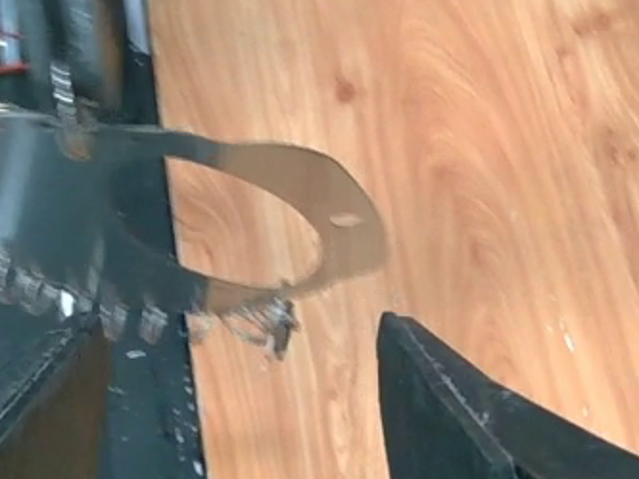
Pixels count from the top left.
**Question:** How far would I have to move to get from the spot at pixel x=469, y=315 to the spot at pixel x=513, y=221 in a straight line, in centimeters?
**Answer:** About 6.4 cm, straight-line.

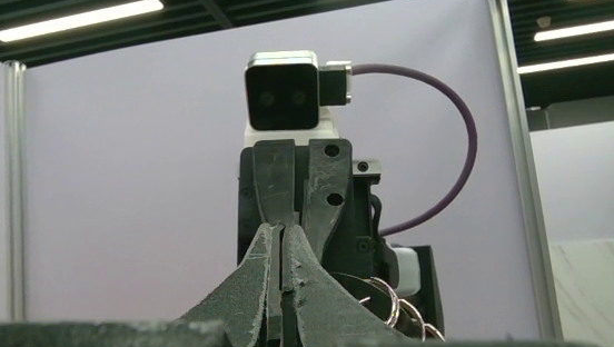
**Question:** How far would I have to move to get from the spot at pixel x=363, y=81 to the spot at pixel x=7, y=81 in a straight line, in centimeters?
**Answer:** About 76.4 cm, straight-line.

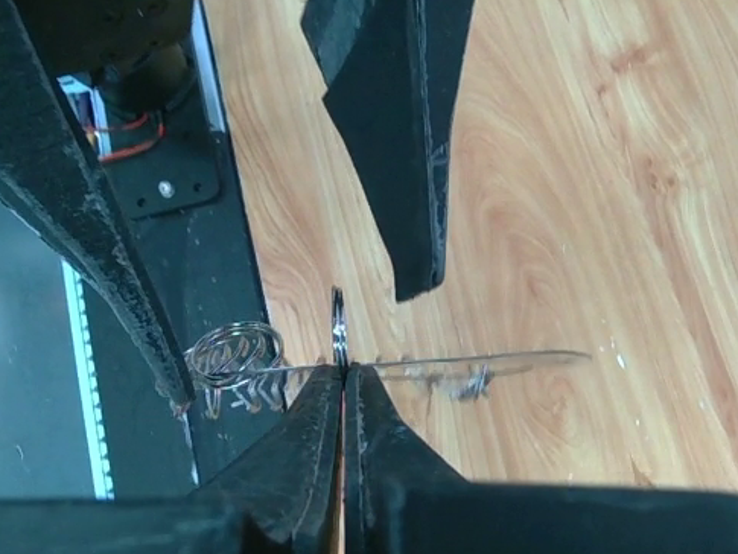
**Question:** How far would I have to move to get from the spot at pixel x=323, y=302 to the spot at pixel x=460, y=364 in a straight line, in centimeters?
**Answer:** About 9.7 cm, straight-line.

